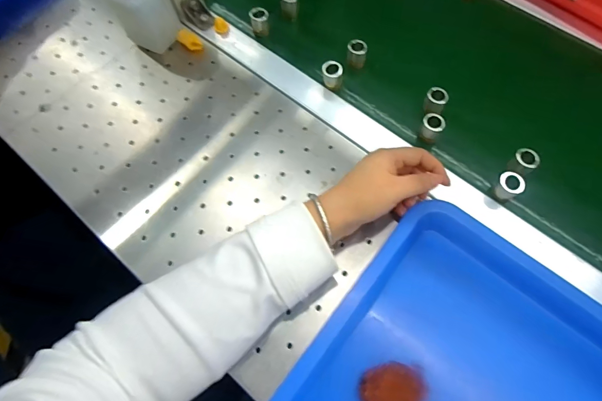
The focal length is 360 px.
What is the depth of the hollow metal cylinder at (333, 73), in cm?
44.8
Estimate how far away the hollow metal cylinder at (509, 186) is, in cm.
39.0
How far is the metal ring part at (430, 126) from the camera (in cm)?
42.6
